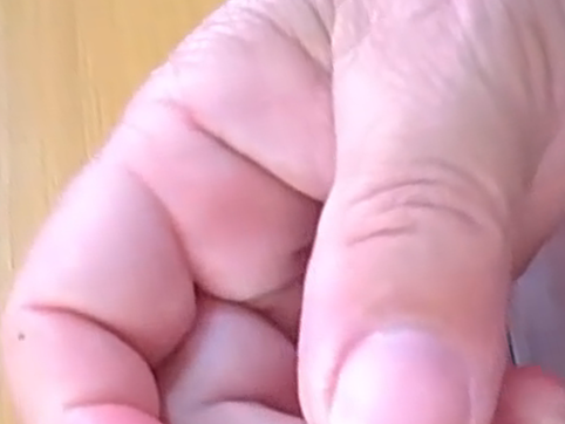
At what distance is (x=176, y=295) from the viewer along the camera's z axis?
11.6 centimetres

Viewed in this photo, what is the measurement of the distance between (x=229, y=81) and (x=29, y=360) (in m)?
0.046

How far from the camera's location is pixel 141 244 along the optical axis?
0.371 ft

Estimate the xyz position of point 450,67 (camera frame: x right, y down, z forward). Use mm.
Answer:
(20, -17, 110)

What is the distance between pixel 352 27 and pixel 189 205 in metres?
0.032

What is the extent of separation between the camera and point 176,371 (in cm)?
11.7

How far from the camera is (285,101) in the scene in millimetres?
121

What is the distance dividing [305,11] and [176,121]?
0.077ft

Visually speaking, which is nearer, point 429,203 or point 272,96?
point 429,203

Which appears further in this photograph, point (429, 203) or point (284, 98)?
point (284, 98)

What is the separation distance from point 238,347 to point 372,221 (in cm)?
3.0

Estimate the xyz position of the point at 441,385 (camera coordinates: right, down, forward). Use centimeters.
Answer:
(1.6, 1.8, 9.3)

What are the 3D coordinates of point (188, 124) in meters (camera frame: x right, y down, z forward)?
(-0.013, -0.012, 0.120)

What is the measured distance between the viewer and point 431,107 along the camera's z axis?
107 millimetres

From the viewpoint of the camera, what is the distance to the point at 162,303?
0.115 meters

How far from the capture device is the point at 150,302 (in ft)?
0.372

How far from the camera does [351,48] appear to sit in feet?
0.394

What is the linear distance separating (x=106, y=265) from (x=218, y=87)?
2.9 centimetres

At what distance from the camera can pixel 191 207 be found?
117mm

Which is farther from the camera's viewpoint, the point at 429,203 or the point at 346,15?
the point at 346,15
